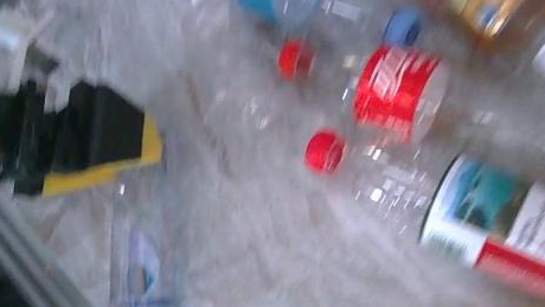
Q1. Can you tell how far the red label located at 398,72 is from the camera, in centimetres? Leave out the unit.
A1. 31.2

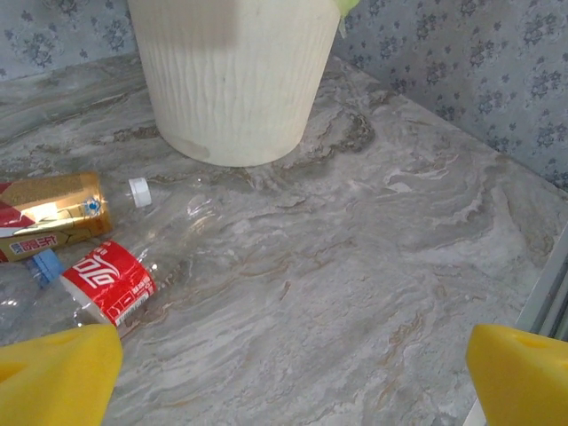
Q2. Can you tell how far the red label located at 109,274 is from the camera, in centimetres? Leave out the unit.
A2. 27.4

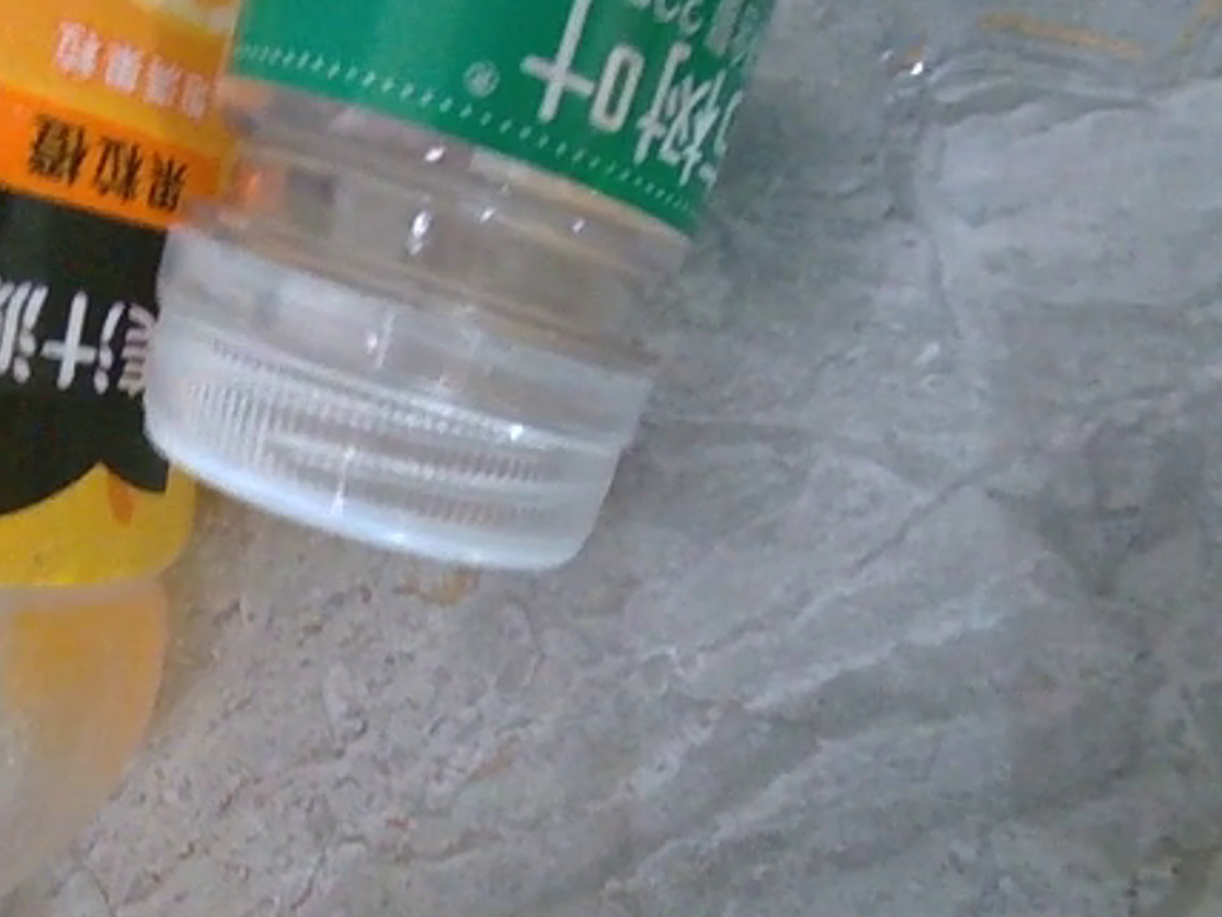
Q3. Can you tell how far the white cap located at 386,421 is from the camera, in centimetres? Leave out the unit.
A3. 7.9

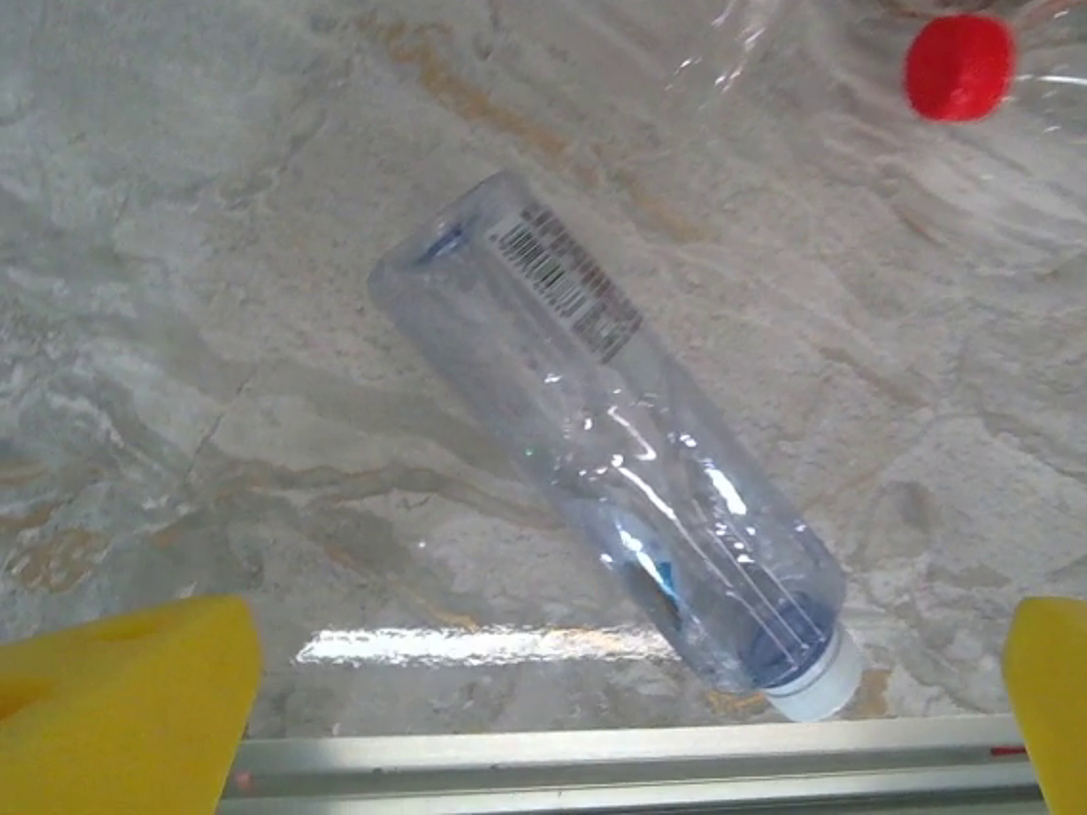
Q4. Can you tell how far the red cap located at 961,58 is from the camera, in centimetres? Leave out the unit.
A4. 22.7

